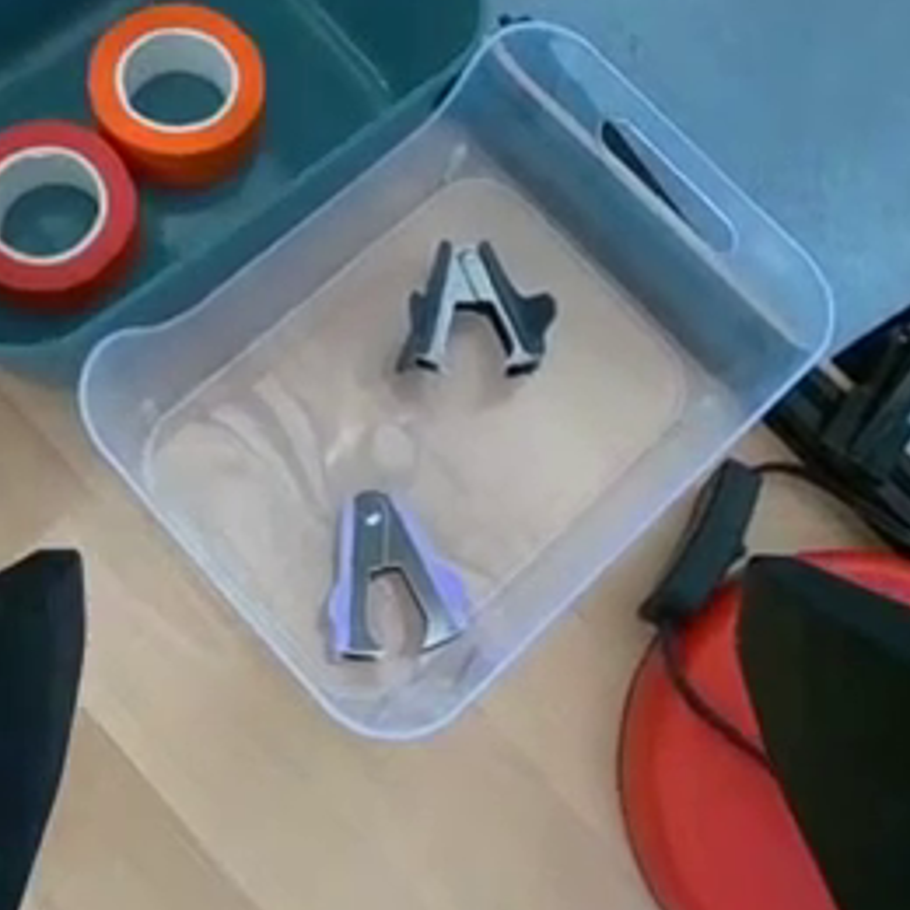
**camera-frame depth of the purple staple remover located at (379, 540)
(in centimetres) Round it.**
Roughly 37 cm from the viewpoint.

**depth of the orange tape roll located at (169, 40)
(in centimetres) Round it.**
Roughly 40 cm from the viewpoint.

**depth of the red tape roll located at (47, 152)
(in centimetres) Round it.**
Roughly 38 cm from the viewpoint.

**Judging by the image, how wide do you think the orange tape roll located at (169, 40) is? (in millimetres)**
It measures about 59 mm.

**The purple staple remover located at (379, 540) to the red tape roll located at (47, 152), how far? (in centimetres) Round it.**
Best guess: 17 cm.

